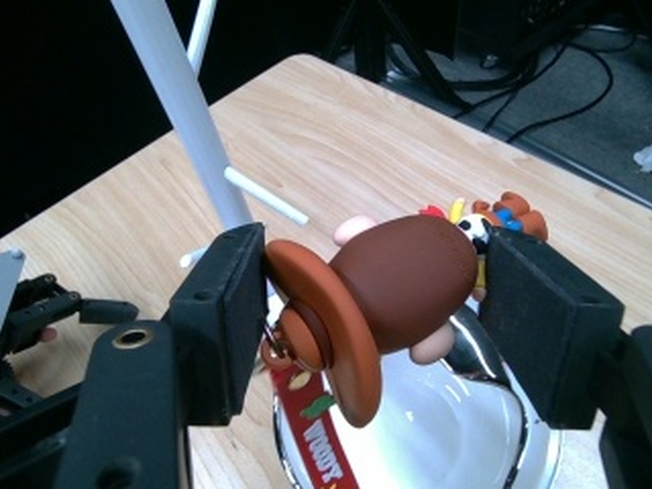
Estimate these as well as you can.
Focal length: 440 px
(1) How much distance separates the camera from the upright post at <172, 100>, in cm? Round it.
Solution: 21 cm.
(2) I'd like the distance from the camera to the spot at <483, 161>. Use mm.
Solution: 408 mm.
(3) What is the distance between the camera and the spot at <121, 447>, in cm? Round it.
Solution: 5 cm.
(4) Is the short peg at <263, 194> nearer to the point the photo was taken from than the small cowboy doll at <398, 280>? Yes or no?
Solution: No.
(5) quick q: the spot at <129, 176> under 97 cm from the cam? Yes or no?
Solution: Yes.
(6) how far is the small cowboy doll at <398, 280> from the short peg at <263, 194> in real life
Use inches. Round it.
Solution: 7 in.
